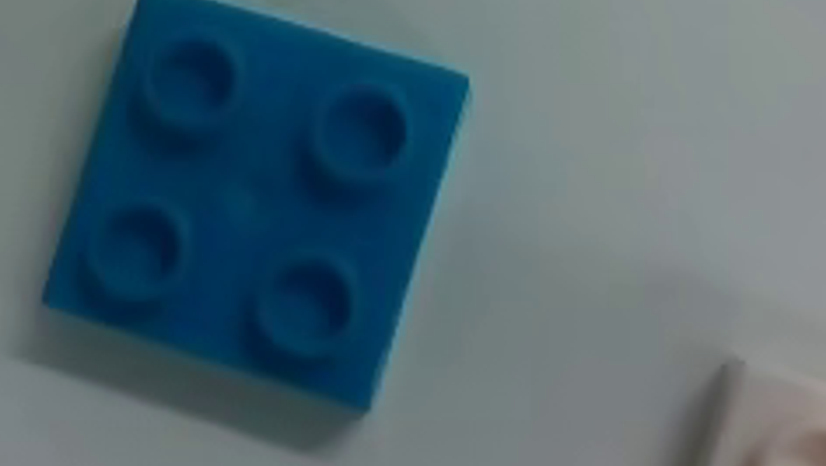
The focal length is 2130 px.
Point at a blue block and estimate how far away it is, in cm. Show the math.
Pixel: (267, 166)
Edge pixels: (204, 359), (310, 29)
Apparent size = sqrt((310 - 204)^2 + (359 - 29)^2) = 347 px
Physical size: about 3.1 cm
Depth = focal length * physical size / apparent size = 2130 * 3.1 / 347 = 19.0 cm
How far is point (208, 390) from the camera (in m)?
0.20
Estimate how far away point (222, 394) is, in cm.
19.7
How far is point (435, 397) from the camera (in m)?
0.19
